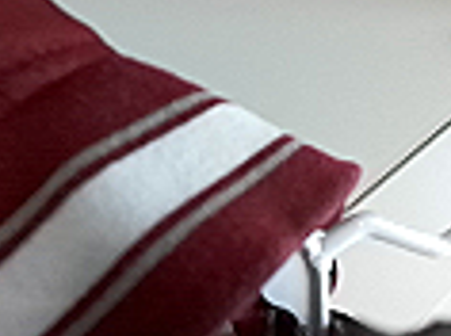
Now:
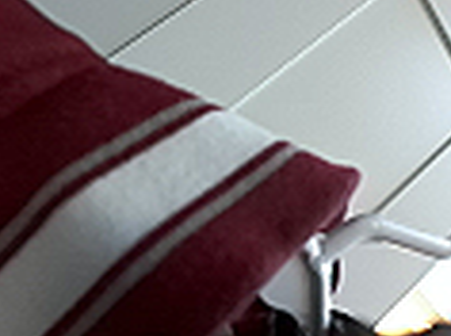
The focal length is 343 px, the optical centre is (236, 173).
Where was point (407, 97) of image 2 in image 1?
out of view
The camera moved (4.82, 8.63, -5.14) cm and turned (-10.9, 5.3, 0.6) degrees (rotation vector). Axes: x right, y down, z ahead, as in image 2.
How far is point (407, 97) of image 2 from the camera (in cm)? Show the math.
Match in image 1: out of view, so can't triangulate
Depth ~ 37.4 cm
